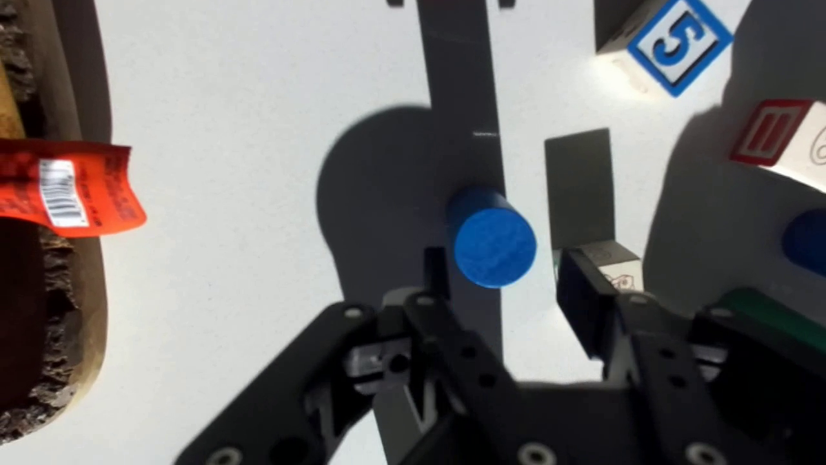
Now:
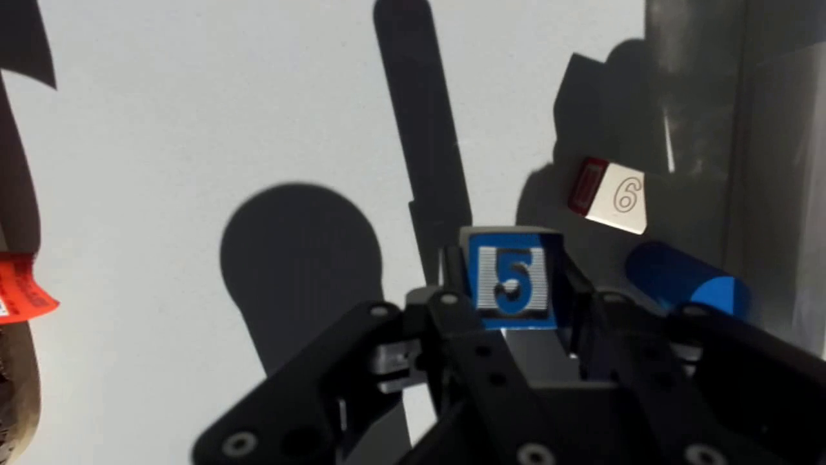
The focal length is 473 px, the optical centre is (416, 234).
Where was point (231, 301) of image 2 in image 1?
[323, 243]
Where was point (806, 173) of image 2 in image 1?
out of view
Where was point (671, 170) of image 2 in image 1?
out of view
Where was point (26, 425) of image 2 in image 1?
[90, 366]
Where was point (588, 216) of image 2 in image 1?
[775, 166]
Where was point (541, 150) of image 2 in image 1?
[709, 89]
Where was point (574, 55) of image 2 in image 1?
out of view
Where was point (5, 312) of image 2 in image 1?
[85, 223]
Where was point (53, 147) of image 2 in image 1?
[134, 38]
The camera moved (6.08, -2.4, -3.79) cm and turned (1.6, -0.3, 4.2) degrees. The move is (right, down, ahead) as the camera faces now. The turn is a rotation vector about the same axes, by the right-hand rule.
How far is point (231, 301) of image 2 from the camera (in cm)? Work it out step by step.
Match in image 1: (323, 243)
Lens distortion: small
Without the rotation = (323, 243) rotated by (-1.6, 0.3, -4.2) degrees = (327, 263)
Shift in x = 327 − 231 = 96 px
Pixels from centre = 327 − 416 = -89 px
Depth = (focal length × move right − pixels from centre × move ahead) / shift = (473 × 6.08 − (-89) × (-3.79)) / 96 = (2875.84 − 337.31) / 96 = 2538.53 / 96 = 26.4 cm
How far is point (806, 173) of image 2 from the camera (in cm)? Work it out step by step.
Match in image 1: out of view, so can't triangulate
Depth by eye ≈ 20.1 cm
